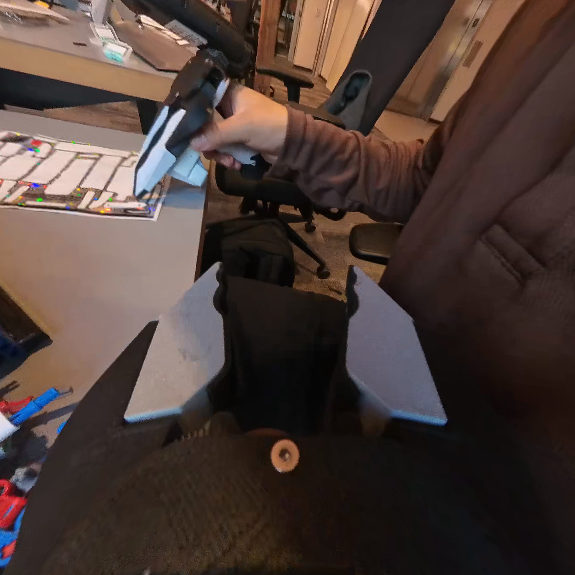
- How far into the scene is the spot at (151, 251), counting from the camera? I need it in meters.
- 0.226 meters.
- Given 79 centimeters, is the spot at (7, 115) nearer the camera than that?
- Yes.
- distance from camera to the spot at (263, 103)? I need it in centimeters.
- 26.4 centimeters.
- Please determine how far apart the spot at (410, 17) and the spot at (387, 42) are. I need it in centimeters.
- 7.2 centimeters.
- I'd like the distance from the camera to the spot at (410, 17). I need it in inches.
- 26.8 inches.
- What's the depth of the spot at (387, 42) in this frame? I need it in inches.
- 29.2 inches.
